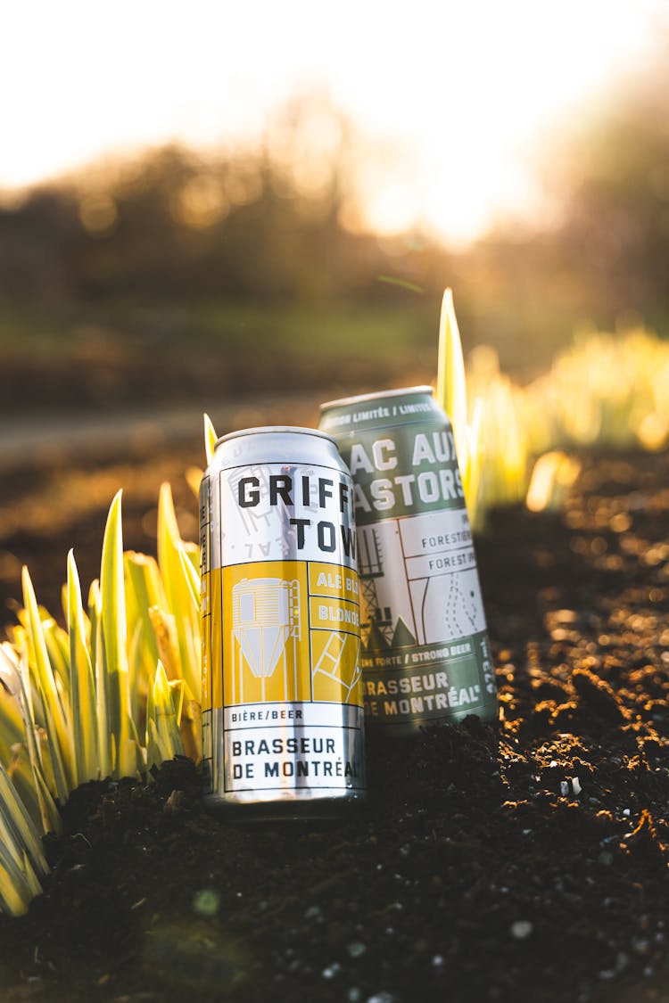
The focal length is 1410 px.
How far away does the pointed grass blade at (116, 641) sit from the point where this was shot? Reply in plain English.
I'd say 623 millimeters.
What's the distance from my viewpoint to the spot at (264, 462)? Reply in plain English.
The camera is 589 millimeters from the spot at (264, 462).
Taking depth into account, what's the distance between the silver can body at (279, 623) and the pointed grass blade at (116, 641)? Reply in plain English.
Close to 89 millimeters.
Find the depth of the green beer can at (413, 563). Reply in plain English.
Somewhere near 623 millimeters.
